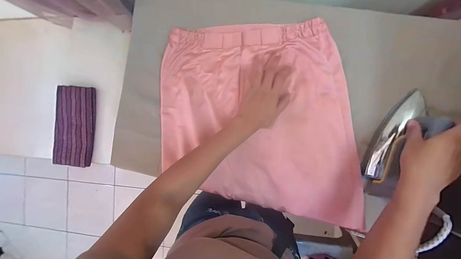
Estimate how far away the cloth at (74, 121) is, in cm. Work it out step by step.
Opposite edges: (77, 86), (72, 166)
Physical size ≈ 28.0 cm
Size in pixels = √((77 - 72)² + (166 - 86)²) = 80 px
Focal length ≈ 200 px
Distance from the camera = focal length × physical size / size in pixels = 200 × 28.0 / 80 = 70.0 cm
